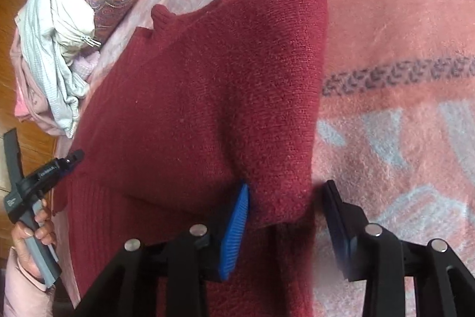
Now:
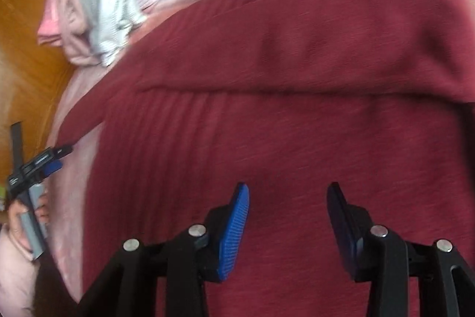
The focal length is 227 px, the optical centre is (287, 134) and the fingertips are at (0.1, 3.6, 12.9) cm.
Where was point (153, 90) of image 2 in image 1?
[85, 177]
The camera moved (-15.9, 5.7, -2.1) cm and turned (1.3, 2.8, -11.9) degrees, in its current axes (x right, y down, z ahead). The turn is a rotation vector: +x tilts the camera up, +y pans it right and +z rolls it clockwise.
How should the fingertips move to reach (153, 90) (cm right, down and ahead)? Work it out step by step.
Same point in image 1: (85, 177)
Lens distortion: too large to triangulate
Depth by eye ≈ 24.1 cm
Right of the camera ≈ -16.4 cm
Down from the camera ≈ -5.3 cm
Offset = (right, down, depth) - fingertips = (-16.4, -5.3, 24.1) - (0.1, 3.6, 12.9) = (-16.5, -8.9, 11.2) cm
Would closing now pinch that exact spot? no
